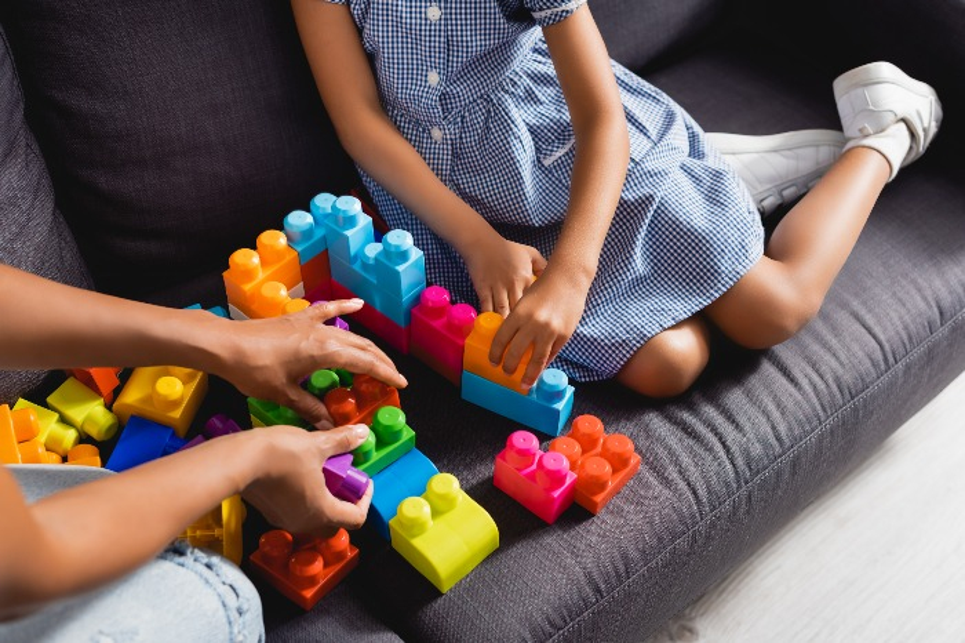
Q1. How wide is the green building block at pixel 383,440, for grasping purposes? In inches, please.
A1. 1.1 inches

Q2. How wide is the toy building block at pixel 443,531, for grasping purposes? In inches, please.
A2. 2.2 inches

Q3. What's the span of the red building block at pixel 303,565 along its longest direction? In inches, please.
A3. 2.6 inches

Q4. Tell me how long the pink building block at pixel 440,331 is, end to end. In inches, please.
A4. 2.6 inches

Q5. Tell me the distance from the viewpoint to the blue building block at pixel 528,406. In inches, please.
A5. 38.6 inches

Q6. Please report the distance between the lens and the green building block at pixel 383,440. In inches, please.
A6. 37.4 inches

